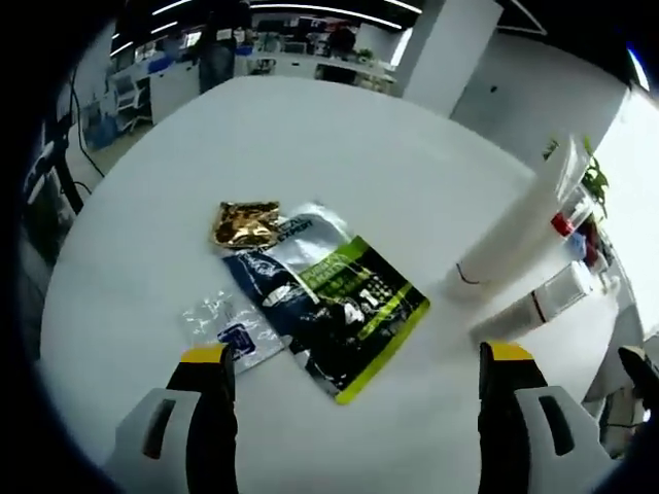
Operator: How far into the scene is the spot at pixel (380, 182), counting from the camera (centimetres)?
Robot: around 28.7 cm
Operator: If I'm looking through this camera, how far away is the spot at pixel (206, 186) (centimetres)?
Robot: around 20.4 cm
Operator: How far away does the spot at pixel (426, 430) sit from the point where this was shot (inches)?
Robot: around 4.7 in
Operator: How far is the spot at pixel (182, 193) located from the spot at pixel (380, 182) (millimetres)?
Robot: around 255 mm
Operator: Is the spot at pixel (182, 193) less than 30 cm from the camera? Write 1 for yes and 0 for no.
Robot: 1
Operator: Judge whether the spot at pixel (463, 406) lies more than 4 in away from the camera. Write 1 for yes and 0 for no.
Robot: 1
